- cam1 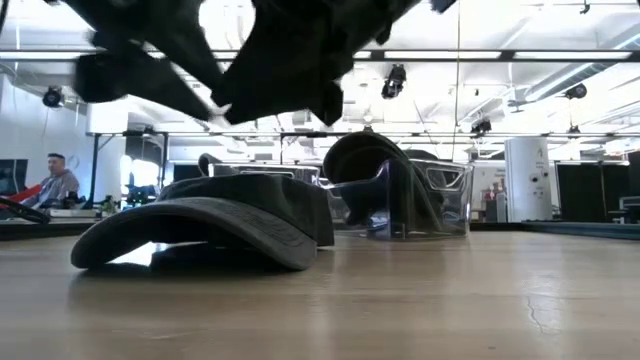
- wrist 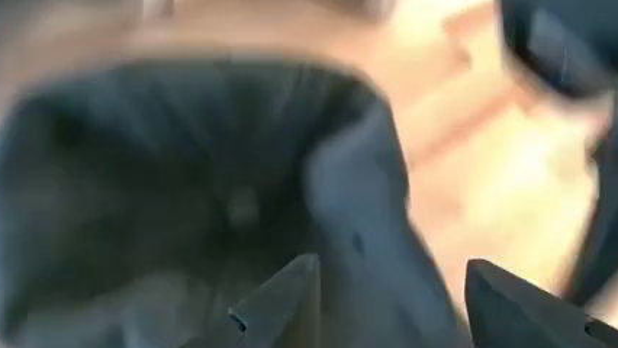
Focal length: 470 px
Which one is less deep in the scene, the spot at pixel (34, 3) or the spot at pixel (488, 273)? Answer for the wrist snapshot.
The spot at pixel (488, 273)

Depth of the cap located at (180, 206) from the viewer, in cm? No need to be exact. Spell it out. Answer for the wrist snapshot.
Twenty-four centimetres

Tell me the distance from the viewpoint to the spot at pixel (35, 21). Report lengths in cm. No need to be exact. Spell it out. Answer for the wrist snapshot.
Twenty-six centimetres

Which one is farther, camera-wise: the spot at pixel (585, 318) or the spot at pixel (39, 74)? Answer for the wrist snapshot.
The spot at pixel (39, 74)

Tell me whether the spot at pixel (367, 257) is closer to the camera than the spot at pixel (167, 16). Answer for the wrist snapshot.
Yes

